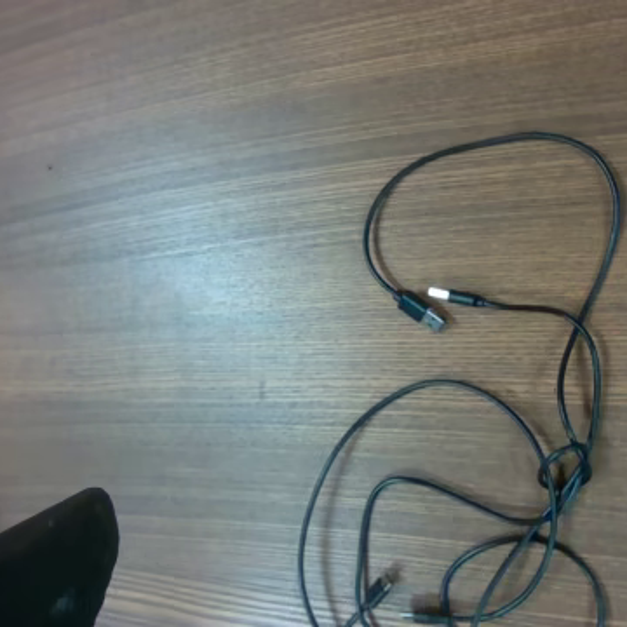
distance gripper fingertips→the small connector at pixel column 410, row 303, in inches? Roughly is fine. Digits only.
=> 10
